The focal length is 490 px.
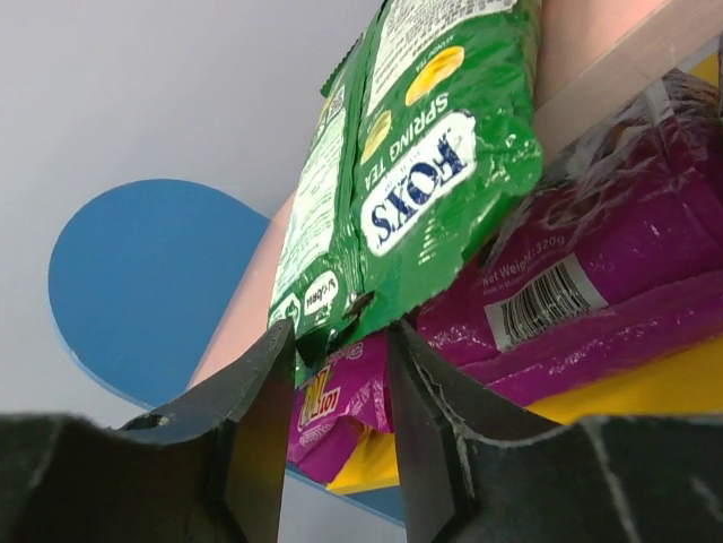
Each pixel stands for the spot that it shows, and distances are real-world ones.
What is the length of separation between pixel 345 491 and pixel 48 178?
43.5 cm

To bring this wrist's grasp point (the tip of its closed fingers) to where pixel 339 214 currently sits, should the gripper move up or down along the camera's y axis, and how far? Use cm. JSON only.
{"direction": "up", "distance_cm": 3.4}

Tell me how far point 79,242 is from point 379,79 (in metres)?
0.292

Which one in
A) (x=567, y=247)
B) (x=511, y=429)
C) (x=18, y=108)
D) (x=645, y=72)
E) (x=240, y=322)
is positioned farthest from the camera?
(x=18, y=108)

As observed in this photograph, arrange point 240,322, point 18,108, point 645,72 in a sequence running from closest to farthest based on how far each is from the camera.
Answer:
point 645,72, point 240,322, point 18,108

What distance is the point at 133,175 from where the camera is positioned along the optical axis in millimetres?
518

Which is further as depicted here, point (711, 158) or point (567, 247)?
point (567, 247)

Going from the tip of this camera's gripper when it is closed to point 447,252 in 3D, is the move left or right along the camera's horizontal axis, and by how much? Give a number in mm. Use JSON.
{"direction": "right", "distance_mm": 23}

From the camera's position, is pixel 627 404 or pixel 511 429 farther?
pixel 627 404

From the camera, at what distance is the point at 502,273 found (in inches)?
8.02

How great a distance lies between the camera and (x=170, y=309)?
0.368 meters

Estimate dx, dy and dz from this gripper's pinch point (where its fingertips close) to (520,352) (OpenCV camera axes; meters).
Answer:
(0.070, 0.015, 0.047)

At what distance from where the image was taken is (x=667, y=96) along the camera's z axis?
7.63 inches

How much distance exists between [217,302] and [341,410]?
0.180m

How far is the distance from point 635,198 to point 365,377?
0.486 ft

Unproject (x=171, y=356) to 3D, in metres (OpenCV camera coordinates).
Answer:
(-0.139, 0.062, 0.351)

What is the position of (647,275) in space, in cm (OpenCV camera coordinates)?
(9.2, 0.1, 15.9)

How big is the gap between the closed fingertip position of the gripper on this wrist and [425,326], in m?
0.086

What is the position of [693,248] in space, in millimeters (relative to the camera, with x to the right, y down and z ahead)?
(100, -7, 149)

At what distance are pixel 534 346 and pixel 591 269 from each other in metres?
0.039

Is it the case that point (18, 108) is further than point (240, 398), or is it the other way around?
point (18, 108)

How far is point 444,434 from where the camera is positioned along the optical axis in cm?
6.6

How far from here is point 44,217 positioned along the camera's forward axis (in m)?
0.503

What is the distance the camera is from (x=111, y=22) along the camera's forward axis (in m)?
0.505

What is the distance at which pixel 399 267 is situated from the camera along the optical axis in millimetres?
107

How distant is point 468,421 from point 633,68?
73 millimetres

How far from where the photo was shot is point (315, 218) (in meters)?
0.160
